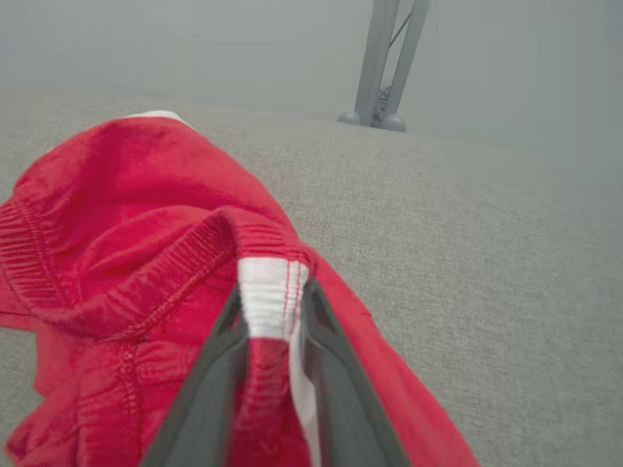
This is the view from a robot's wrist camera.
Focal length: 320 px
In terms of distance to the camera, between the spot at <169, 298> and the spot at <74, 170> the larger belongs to the spot at <74, 170>.
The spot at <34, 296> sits 103 mm from the camera.
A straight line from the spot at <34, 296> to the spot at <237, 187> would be 94 mm long.
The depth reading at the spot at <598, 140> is 551 mm.
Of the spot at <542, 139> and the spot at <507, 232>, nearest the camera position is the spot at <507, 232>.
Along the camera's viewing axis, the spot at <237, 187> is 155 mm out.
